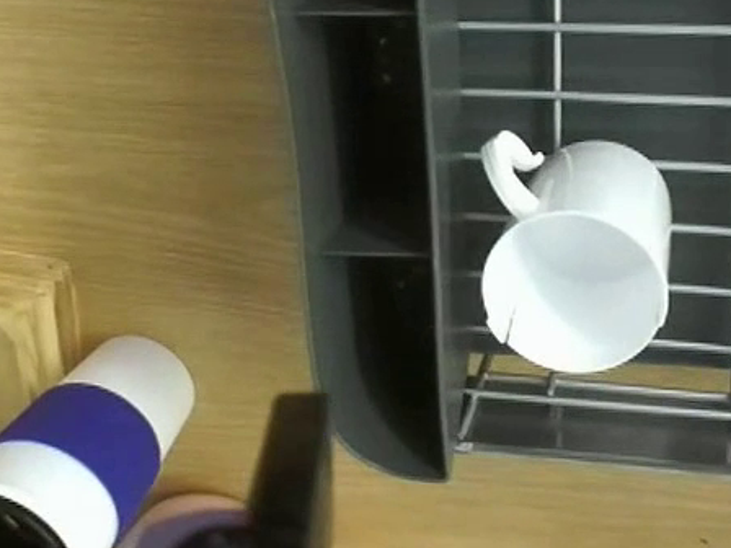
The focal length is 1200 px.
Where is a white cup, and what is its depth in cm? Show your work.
Location: (575, 266)
Opposite edges: (575, 144), (575, 372)
Size in the image = 372 - 144 = 228 px
Physical size ≈ 9.7 cm
Depth = focal length × physical size / size in the image = 1200 × 9.7 / 228 = 51.1 cm
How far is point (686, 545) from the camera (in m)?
0.696
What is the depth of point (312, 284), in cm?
47.9
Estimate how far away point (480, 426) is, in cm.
54.4
